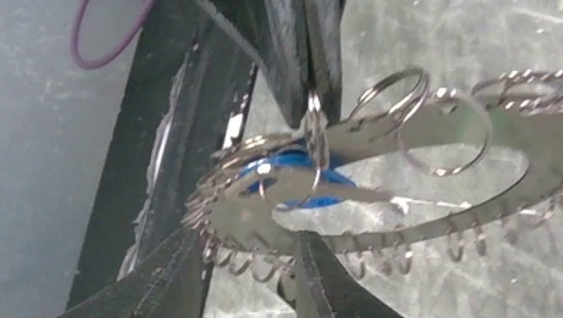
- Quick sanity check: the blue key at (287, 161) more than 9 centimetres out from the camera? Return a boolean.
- true
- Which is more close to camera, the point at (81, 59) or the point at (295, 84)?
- the point at (295, 84)
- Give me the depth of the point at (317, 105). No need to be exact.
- ~14 centimetres
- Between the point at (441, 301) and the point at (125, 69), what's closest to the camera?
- the point at (441, 301)
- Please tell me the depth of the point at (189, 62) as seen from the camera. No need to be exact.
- ~52 centimetres
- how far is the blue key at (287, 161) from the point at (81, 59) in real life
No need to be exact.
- ~46 centimetres
